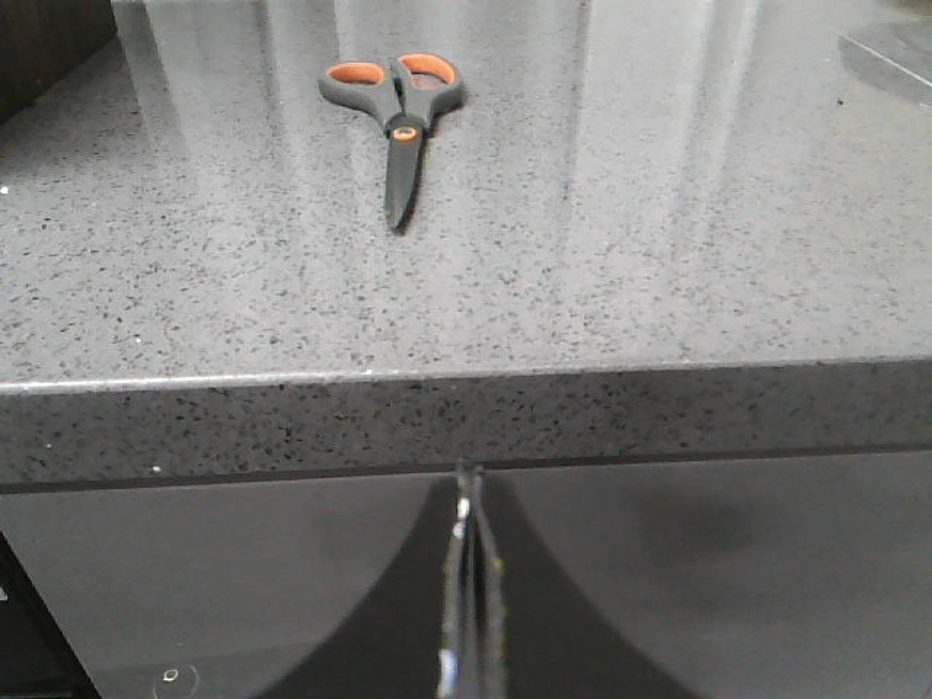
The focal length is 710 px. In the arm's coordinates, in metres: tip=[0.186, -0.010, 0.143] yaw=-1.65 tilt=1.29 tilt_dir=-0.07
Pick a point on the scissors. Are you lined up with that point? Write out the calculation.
Scissors: at (418, 86)
Going straight down, the gripper lands at: (484, 655)
Gap right in the picture ≈ -0.024 m
Gap up in the picture ≈ 0.331 m
Picture right, in the arm's axes = (cos(yaw), sin(yaw)) = (cos(-1.65), sin(-1.65)) = (-0.079, -0.997)
Picture up, in the arm's axes = (-sin(yaw), cos(yaw)) = (0.997, -0.079)
Move = gap right · picture right + gap up · picture up = -0.024 · (-0.079, -0.997) + 0.331 · (0.997, -0.079) = (0.332, -0.002) m
Goal = tip + move = (0.186, -0.010) + (0.332, -0.002) = (0.518, -0.012) m
Length of the move = √(0.332² + (-0.002)²) = 0.332 m
Lined up (within 0.02 m)? 0.332 ≥ 0.02, so no
